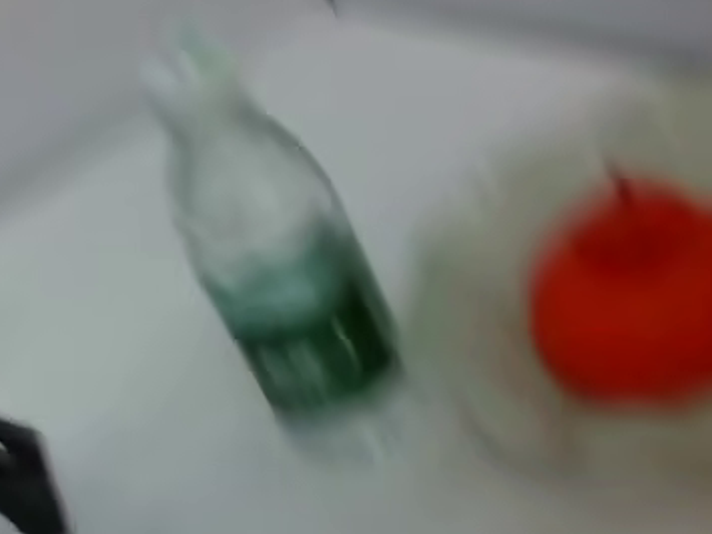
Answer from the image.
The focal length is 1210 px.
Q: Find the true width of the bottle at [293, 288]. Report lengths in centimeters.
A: approximately 6.0cm
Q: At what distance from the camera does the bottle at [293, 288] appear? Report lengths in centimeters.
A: approximately 43.8cm
